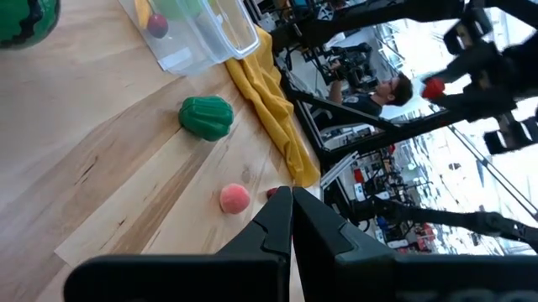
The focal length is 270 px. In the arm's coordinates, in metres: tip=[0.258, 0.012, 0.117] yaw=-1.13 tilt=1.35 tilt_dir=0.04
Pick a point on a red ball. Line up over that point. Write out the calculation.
Red ball: at (234, 195)
Where the gripper would land: (83, 267)
Gap right in the picture ≈ 0.110 m
Gap up in the picture ≈ 0.114 m
Picture right, in the arm's axes = (cos(yaw), sin(yaw)) = (cos(-1.13), sin(-1.13)) = (0.427, -0.904)
Picture up, in the arm's axes = (-sin(yaw), cos(yaw)) = (0.904, 0.427)
Move = gap right × picture right + gap up × picture up = 0.110 × (0.427, -0.904) + 0.114 × (0.904, 0.427) = (0.150, -0.051) m
Goal = tip + move = (0.258, 0.012) + (0.150, -0.051) = (0.408, -0.039) m
Distance to move = √(0.150² + (-0.051)²) = 0.158 m
Lined up before the move (within 0.02 m)? 0.158 ≥ 0.02, so no
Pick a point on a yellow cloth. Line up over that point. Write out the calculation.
Yellow cloth: at (255, 72)
Where the gripper would land: (83, 267)
Gap right in the picture ≈ 0.123 m
Gap up in the picture ≈ 0.400 m
Picture right, in the arm's axes = (cos(yaw), sin(yaw)) = (cos(-1.13), sin(-1.13)) = (0.427, -0.904)
Picture up, in the arm's axes = (-sin(yaw), cos(yaw)) = (0.904, 0.427)
Move = gap right × picture right + gap up × picture up = 0.123 × (0.427, -0.904) + 0.400 × (0.904, 0.427) = (0.414, 0.060) m
Goal = tip + move = (0.258, 0.012) + (0.414, 0.060) = (0.672, 0.072) m
Distance to move = √(0.414² + 0.060²) = 0.418 m
Lined up before the move (within 0.02 m)? 0.418 ≥ 0.02, so no
